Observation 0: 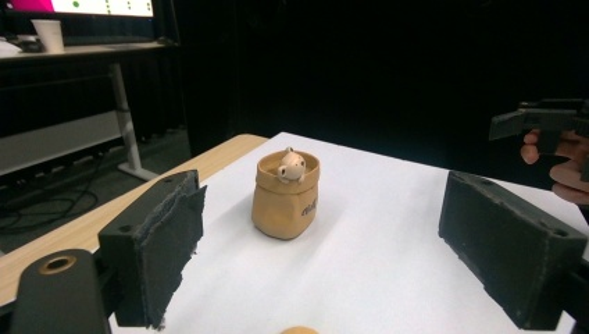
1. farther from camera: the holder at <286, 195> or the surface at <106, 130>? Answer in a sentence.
I'd go with the surface at <106, 130>.
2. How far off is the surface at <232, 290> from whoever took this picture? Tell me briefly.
280 millimeters, roughly.
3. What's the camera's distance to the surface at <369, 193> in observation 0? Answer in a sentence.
Its depth is about 438 millimeters.
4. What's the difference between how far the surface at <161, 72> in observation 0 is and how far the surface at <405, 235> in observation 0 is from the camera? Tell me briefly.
Roughly 1781 millimeters.
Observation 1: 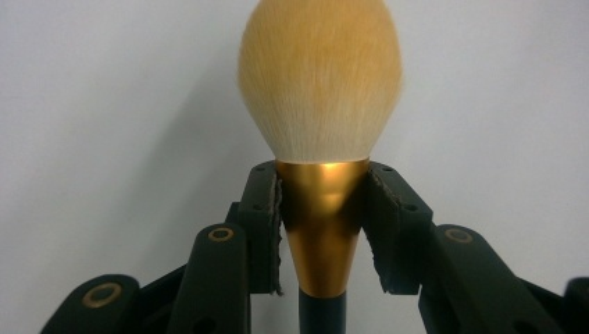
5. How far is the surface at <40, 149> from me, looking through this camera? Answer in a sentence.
That's 149 millimeters.
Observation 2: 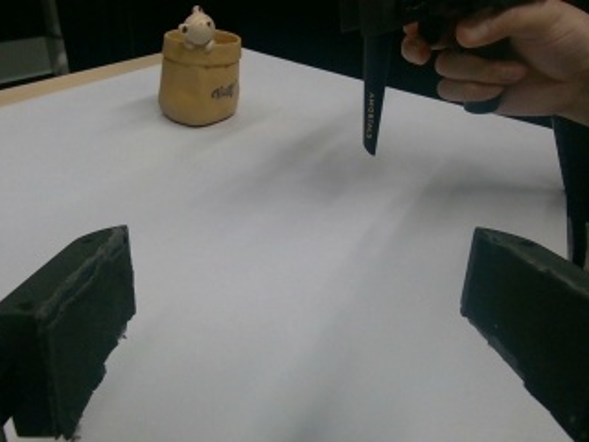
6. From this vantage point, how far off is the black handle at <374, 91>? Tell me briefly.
258 millimeters.
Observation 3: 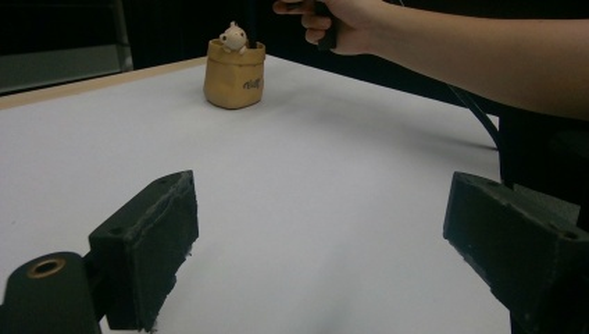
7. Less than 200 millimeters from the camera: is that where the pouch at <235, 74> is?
no
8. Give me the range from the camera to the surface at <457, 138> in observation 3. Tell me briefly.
Looks like 423 millimeters.
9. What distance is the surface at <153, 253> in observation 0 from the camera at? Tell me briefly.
64 millimeters from the camera.
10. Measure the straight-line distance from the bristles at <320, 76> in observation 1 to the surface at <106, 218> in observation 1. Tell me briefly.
About 135 millimeters apart.
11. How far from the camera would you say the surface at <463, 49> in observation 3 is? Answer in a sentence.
It's 320 millimeters away.
